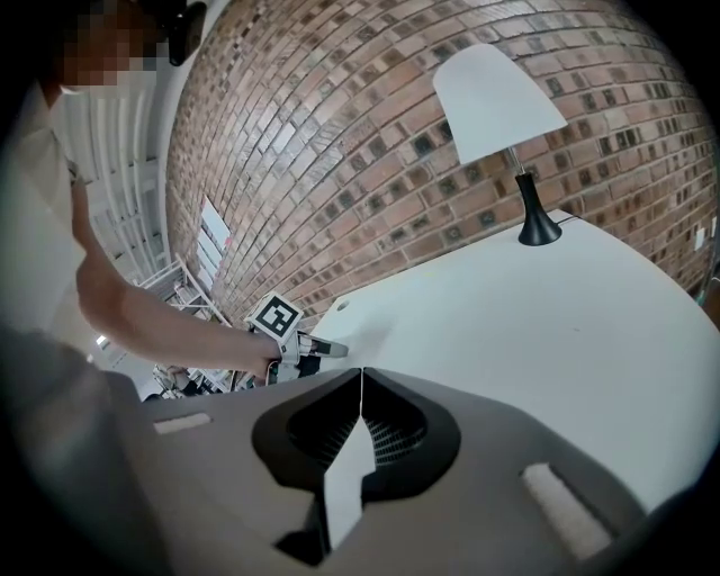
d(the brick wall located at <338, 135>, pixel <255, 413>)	58.2 cm
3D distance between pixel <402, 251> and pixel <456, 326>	32.5 cm
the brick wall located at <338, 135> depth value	38.6 cm
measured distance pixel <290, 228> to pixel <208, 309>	195.1 cm
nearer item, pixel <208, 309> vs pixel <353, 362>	pixel <353, 362>
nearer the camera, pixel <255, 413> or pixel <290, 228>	pixel <255, 413>
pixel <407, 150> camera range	35.6 cm
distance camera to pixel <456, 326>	24.5 cm
